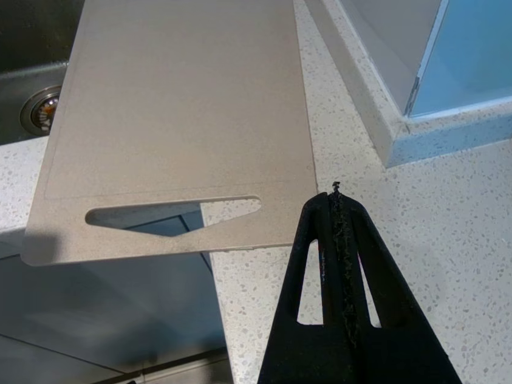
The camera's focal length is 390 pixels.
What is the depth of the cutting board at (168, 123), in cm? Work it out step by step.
Actual size: about 24.5 cm
Opposite edges: (51, 133), (307, 113)
Size in the image = sqrt((307 - 51)^2 + (133 - 113)^2) = 257 px
Depth = focal length * actual size / size in the image = 390 * 24.5 / 257 = 37.2 cm
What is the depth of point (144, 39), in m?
0.427
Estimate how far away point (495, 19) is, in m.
0.248
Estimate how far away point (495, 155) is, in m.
0.356
